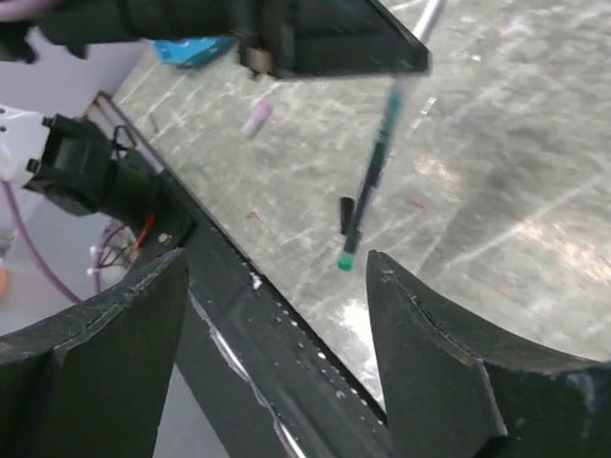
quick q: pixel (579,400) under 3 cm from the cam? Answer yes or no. No.
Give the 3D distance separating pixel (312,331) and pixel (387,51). Around 23 cm.
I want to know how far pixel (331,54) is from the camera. Around 25 cm.
